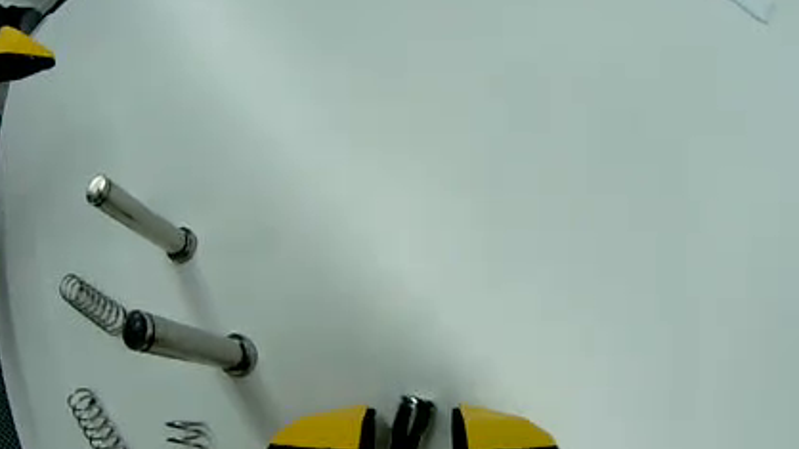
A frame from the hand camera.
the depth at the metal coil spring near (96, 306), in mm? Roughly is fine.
150
